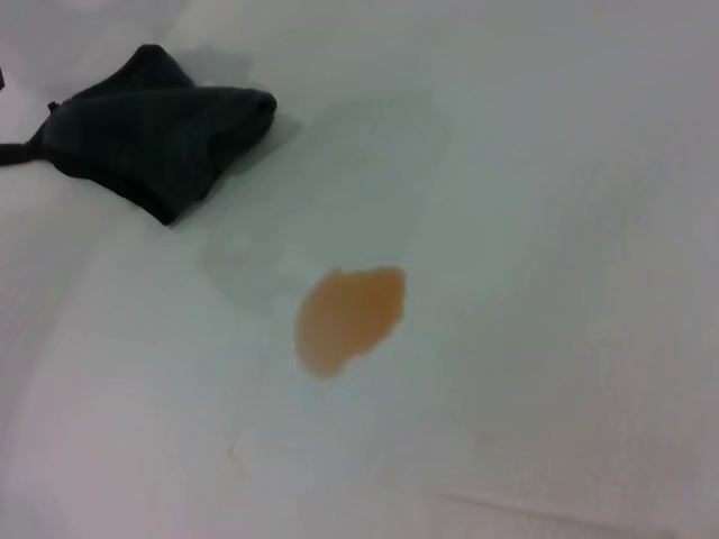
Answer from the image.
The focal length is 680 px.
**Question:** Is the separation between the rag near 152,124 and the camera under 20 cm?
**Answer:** no

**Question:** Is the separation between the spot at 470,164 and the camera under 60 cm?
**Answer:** yes

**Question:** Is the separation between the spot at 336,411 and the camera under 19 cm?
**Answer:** no

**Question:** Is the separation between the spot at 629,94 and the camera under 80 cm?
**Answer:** yes

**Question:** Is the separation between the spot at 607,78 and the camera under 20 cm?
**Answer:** no

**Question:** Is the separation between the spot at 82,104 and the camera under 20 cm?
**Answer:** no

